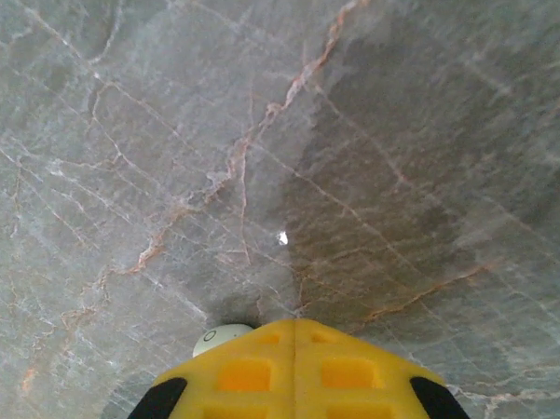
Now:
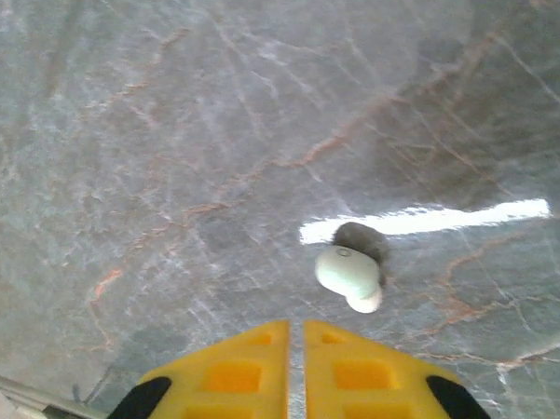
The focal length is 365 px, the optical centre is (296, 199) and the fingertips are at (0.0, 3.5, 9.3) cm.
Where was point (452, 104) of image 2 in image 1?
[241, 210]
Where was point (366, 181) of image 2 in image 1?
[201, 284]
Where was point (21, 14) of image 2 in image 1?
out of view
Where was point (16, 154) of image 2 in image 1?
out of view
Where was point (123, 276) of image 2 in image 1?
[39, 374]
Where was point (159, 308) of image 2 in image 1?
[85, 400]
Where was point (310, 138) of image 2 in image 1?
[133, 248]
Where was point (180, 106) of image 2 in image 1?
[5, 223]
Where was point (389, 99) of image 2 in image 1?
[184, 208]
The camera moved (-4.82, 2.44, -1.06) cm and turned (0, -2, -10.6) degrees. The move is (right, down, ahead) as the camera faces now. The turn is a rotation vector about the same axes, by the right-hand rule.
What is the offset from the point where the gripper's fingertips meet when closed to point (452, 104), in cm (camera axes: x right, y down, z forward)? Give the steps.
Same point in image 1: (241, 210)
Lens distortion: small
Without the rotation = (241, 210) rotated by (0, 2, 10.6) degrees = (253, 201)
Shift in x = 253 - 452 = -199 px
Pixels from centre = 253 - 296 = -43 px
Depth = (focal length · move right - pixels from centre · move ahead) / shift = (365 · (-4.82) - (-43) · (-1.06)) / (-199) = (-1759.3 - 45.58) / (-199) = -1804.88 / (-199) = 9.1 cm
Right of the camera = (x - centre x) · depth / focal length = (452 - 296) · 9.1 / 365 = 3.9 cm
Down from the camera = (y - centre y) · depth / focal length = (104 - 199) · 9.1 / 365 = -2.4 cm
Offset = (right, down, depth) - fingertips = (3.9, -2.4, 9.1) - (0.0, 3.5, 9.3) = (3.9, -5.9, -0.2) cm
Is that point where the fingertips would close? no
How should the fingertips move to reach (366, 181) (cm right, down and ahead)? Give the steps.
Same point in image 1: (201, 284)
Lens distortion: small
Without the rotation = (201, 284) rotated by (0, 2, 10.6) degrees = (201, 266)
Shift in x = 201 - 366 = -165 px
Pixels from centre = 201 - 296 = -95 px
Depth = (focal length · move right - pixels from centre · move ahead) / shift = (365 · (-4.82) - (-95) · (-1.06)) / (-165) = (-1759.3 - 100.7) / (-165) = -1860 / (-165) = 11.3 cm
Right of the camera = (x - centre x) · depth / focal length = (366 - 296) · 11.3 / 365 = 2.2 cm
Down from the camera = (y - centre y) · depth / focal length = (181 - 199) · 11.3 / 365 = -0.6 cm
Offset = (right, down, depth) - fingertips = (2.2, -0.6, 11.3) - (0.0, 3.5, 9.3) = (2.2, -4.1, 2.0) cm
Is that point where the fingertips would close? no
